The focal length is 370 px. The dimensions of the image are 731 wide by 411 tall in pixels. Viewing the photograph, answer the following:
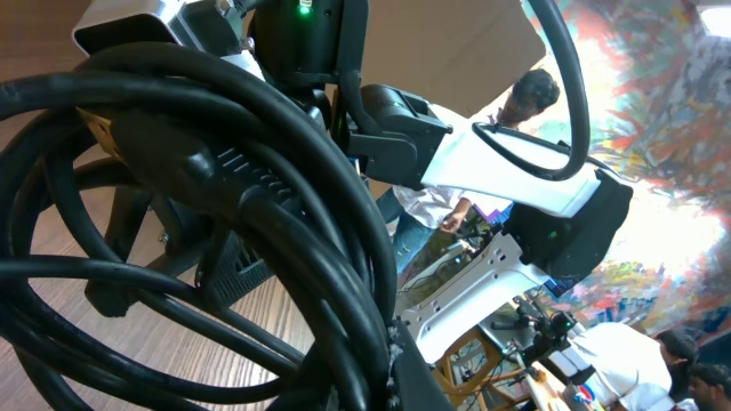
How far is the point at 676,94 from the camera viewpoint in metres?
2.42

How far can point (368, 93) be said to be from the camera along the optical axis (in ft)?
0.96

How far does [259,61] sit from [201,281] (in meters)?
0.16

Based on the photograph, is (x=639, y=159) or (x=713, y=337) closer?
(x=639, y=159)

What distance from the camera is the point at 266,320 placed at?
1.797ft

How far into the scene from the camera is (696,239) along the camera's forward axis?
8.568 ft

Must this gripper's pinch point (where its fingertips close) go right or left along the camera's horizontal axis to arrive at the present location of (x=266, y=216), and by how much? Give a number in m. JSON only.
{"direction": "left", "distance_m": 0.019}

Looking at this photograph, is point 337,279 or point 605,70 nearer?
point 337,279

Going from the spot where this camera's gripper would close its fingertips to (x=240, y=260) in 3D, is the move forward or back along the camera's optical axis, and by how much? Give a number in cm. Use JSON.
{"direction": "forward", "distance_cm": 4.5}

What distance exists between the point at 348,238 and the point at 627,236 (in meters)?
3.18

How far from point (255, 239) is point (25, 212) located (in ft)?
0.23

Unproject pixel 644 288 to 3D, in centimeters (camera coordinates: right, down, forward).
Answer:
(206.3, 60.6, 271.5)

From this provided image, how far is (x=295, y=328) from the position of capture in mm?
586

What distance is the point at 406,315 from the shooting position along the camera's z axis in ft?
1.65

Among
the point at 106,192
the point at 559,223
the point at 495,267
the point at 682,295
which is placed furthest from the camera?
the point at 682,295

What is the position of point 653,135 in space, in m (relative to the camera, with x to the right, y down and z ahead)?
(1.955, -0.484, 2.491)

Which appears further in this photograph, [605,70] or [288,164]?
[605,70]

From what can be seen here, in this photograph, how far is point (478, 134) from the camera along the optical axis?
0.982ft

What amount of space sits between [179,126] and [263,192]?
0.078 feet

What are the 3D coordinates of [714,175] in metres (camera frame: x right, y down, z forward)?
(2.382, -0.214, 2.508)

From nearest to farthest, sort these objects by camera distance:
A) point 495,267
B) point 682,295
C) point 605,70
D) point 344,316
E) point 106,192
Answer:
point 344,316
point 495,267
point 106,192
point 605,70
point 682,295

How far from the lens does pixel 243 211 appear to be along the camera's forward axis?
0.254 ft

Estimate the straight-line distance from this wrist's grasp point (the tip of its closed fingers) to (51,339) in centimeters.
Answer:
8.8

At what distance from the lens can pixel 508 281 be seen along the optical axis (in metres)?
0.42

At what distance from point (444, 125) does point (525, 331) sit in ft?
4.75

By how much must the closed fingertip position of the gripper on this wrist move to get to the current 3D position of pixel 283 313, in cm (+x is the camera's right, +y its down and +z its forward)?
(-13.0, 13.6, 49.3)
